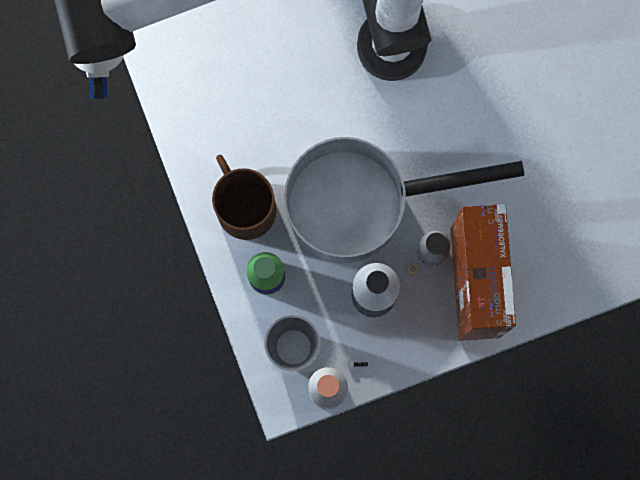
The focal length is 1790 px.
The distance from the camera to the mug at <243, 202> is 2.59 meters.
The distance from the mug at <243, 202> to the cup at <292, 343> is 0.22 meters.
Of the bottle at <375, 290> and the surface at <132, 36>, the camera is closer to the surface at <132, 36>.
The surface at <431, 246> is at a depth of 2.48 meters.
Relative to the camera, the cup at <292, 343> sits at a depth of 2.57 meters.
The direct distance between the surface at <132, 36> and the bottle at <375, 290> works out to 0.54 meters.
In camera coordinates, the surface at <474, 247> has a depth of 2.36 meters.
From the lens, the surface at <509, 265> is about 2.36 meters away.
